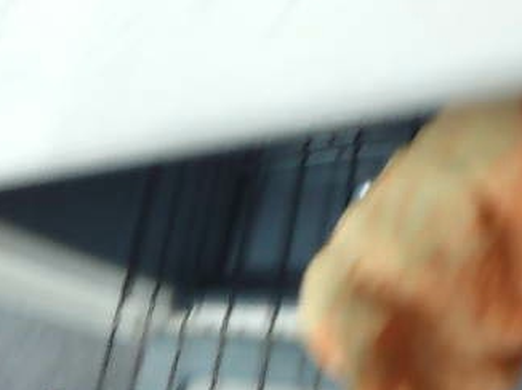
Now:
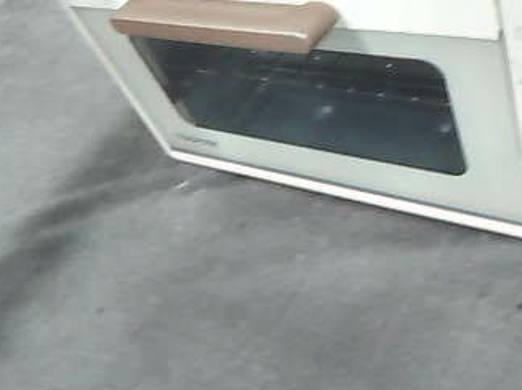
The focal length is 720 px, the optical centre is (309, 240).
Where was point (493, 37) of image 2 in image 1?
out of view
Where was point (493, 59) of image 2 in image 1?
out of view
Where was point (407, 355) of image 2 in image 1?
out of view
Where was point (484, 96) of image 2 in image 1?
out of view
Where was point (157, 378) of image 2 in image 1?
out of view
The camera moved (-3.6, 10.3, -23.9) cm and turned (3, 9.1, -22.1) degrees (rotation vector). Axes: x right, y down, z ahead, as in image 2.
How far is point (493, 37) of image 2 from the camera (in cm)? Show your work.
Match in image 1: out of view, so can't triangulate
Estimated depth ≈ 30.9 cm
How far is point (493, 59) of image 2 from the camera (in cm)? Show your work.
Match in image 1: out of view, so can't triangulate
Estimated depth ≈ 32.2 cm
